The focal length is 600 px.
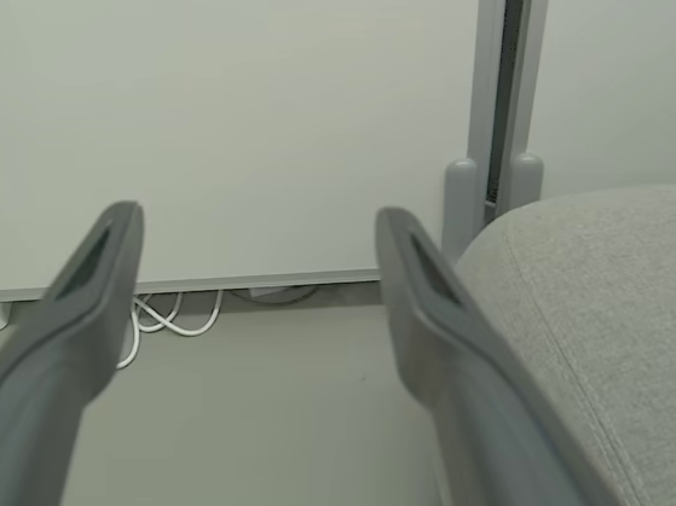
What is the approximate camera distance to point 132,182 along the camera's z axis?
0.737 m

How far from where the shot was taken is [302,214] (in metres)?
0.787

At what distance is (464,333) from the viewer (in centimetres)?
8.1

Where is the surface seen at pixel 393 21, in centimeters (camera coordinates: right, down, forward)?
(6.3, -26.2, 65.4)

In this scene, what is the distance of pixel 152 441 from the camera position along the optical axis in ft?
2.308

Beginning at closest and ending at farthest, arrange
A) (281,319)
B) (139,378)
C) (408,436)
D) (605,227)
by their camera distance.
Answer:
(605,227), (408,436), (139,378), (281,319)

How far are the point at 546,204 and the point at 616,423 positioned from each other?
0.212 m

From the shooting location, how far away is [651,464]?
27.8cm

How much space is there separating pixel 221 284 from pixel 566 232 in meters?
0.528

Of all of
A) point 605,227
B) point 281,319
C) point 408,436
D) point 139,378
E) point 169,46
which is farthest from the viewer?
point 281,319

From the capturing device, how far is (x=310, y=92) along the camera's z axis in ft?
2.267

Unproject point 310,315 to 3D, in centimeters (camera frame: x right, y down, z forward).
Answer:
(-4.3, 9.1, 88.8)

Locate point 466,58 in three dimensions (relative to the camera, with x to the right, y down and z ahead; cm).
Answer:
(14.7, -22.6, 68.6)

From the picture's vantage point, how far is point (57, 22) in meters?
0.615

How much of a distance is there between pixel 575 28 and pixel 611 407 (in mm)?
515

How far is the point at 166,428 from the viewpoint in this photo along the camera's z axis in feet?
2.368

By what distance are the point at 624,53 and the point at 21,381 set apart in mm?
771

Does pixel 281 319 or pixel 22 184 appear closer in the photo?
pixel 22 184

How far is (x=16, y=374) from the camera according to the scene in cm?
6.9

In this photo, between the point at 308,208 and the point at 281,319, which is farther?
the point at 281,319

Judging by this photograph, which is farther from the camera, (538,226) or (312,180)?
(312,180)

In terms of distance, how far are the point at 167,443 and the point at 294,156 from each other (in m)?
0.379

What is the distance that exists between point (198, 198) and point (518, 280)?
1.541ft
